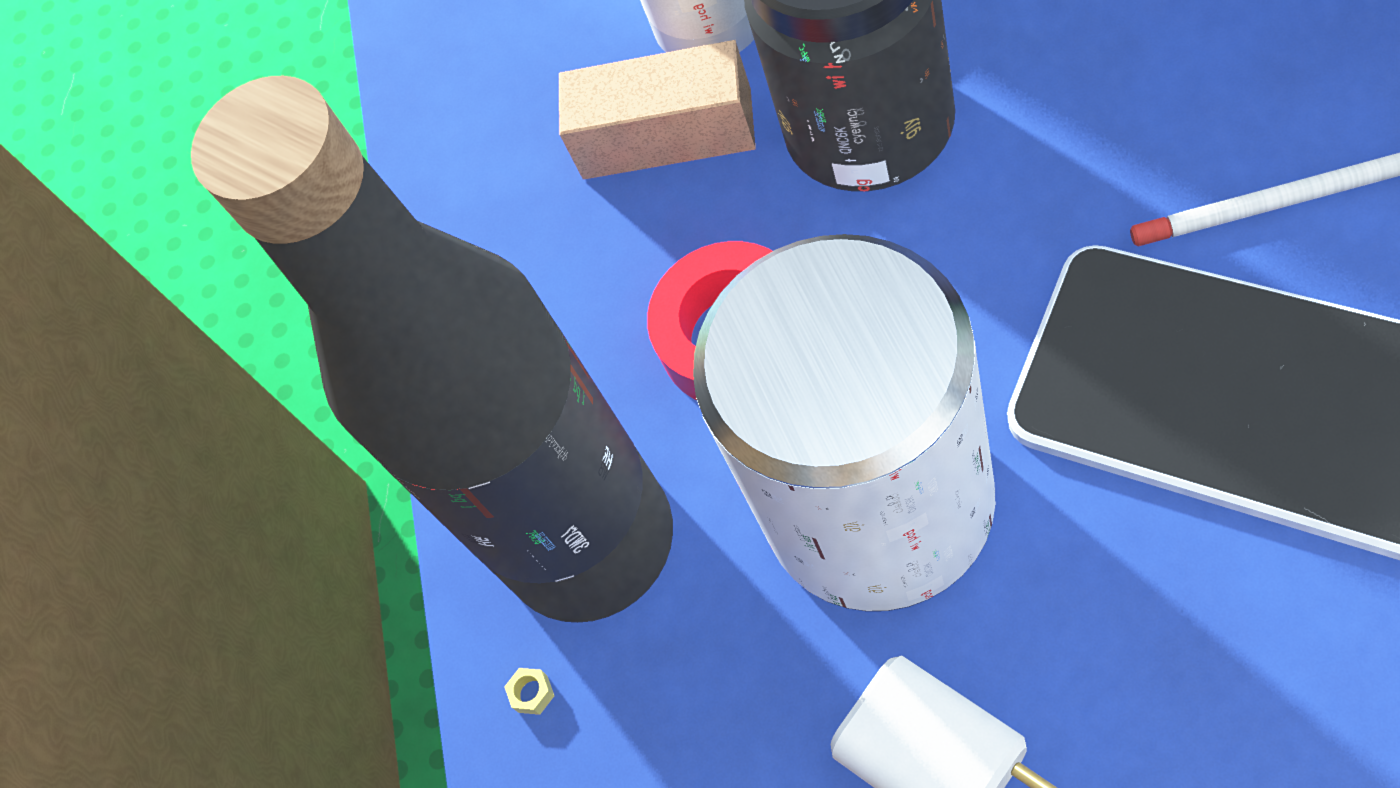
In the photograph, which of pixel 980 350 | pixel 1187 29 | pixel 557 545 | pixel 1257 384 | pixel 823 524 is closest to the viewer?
pixel 823 524

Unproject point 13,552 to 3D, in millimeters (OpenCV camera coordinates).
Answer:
(-326, 75, 729)

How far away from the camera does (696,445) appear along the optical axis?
51.8cm

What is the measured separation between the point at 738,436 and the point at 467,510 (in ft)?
0.254

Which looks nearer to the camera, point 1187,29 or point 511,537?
point 511,537

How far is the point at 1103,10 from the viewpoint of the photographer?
1.831 ft

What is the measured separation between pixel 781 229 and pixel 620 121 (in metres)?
0.069

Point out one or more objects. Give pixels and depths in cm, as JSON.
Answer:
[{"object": "bottle", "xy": [441, 361], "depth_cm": 36.2}, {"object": "can", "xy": [852, 417], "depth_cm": 38.8}]

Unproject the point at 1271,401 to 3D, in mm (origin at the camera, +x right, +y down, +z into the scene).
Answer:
(175, 2, 472)

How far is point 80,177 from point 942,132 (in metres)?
1.156

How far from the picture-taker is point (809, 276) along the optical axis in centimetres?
40.9

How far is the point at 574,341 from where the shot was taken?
1.794ft

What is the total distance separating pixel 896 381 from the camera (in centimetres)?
39.0

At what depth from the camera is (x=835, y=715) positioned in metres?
0.468

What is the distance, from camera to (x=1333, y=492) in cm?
45.5

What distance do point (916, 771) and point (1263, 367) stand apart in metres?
0.166

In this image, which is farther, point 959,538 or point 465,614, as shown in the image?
point 465,614

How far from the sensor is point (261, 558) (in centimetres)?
100.5
